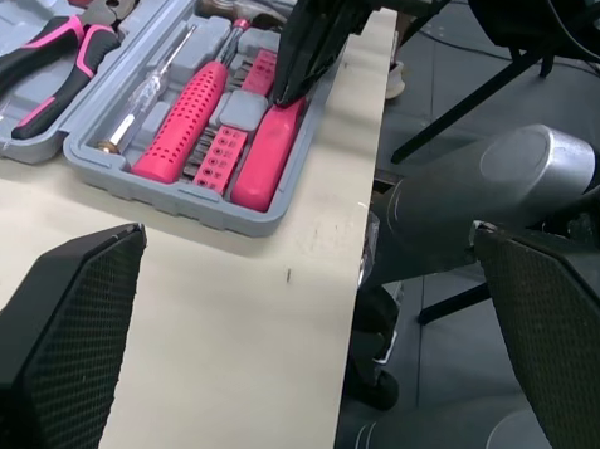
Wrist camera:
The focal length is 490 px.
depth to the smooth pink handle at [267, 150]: 26.1cm
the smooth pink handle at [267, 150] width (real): 2.1cm
